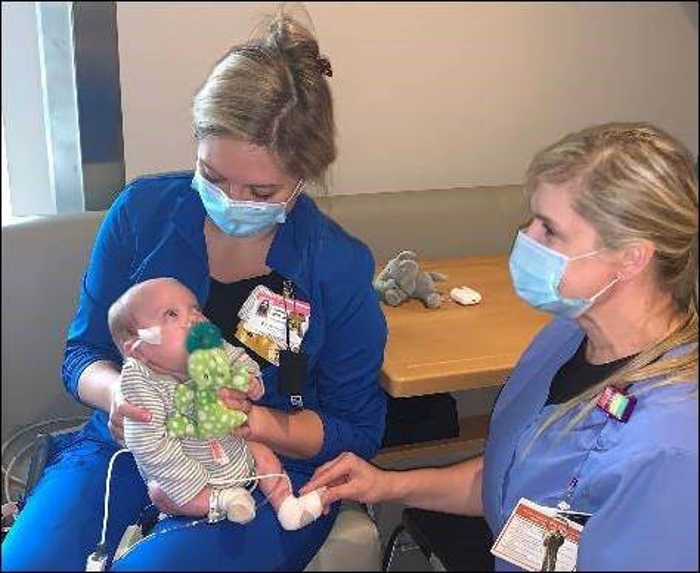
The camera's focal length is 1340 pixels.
Prompt: the depth at the blue surgical face mask at (x=239, y=210) in m? Answer in a sentence.
Response: The depth of the blue surgical face mask at (x=239, y=210) is 1.79 metres.

Prompt: How far does the green beaded toy at (x=207, y=387) lie from the point of view of this shot in m? Answer in a sentence.
Response: The distance between the lens and the green beaded toy at (x=207, y=387) is 1.57 metres.

Prompt: At what distance from the camera does the surface at (x=604, y=158) appear in m? Answer in a sentence.
Response: The camera is separated from the surface at (x=604, y=158) by 1.58 metres.

Prompt: Find the distance between the surface at (x=288, y=241) and the camera. (in m) Answer in a sentence.
Response: The distance between the camera and the surface at (x=288, y=241) comes out to 1.86 metres.

